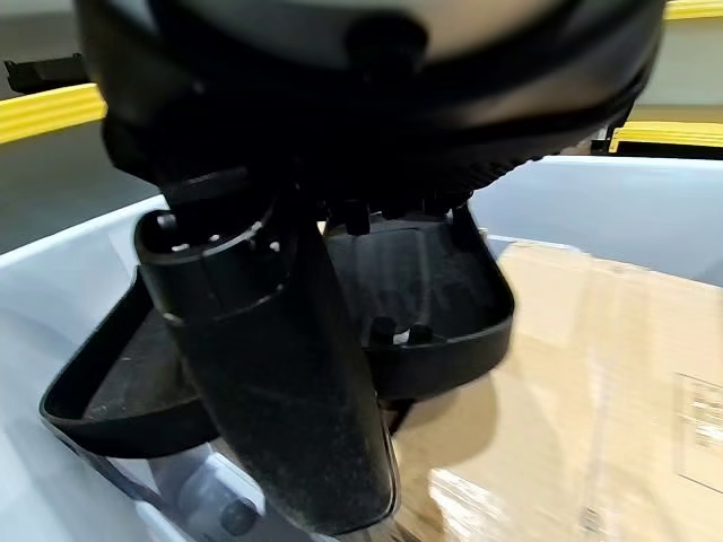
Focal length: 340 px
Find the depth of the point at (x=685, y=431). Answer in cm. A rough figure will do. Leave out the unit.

17

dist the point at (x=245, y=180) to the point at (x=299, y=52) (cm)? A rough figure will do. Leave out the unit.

2

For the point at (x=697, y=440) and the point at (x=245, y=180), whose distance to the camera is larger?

point at (x=697, y=440)

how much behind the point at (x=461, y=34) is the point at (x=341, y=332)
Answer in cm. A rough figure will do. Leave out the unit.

3

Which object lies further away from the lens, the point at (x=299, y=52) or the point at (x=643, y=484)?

point at (x=643, y=484)

